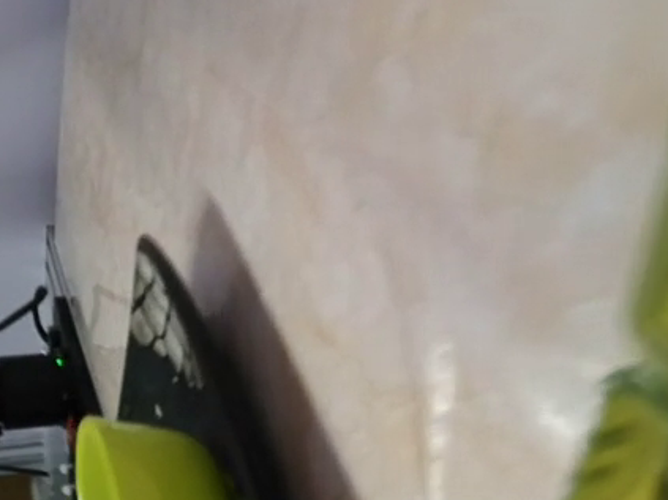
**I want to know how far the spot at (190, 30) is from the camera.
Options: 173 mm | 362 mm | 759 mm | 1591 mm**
362 mm

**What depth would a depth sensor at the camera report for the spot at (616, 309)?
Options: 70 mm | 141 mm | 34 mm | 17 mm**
141 mm

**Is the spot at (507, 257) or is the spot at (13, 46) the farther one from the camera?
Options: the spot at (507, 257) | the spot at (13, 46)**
the spot at (13, 46)

